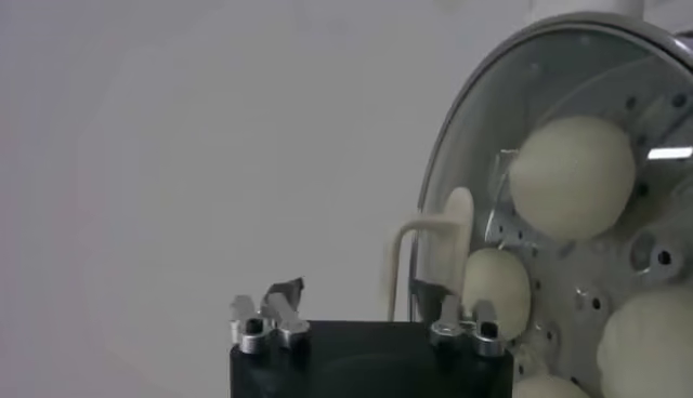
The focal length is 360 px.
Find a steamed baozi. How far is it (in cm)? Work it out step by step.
Position in the image: (573, 175)
Opposite edges: (541, 231), (605, 120)
Apparent span = √((605 − 541)² + (231 − 120)²) = 128 px
Physical span ≈ 9.3 cm
Depth = focal length × physical span / apparent span = 360 × 9.3 / 128 = 26.2 cm
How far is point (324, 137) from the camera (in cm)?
52.5
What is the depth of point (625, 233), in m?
0.216
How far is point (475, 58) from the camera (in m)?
0.529
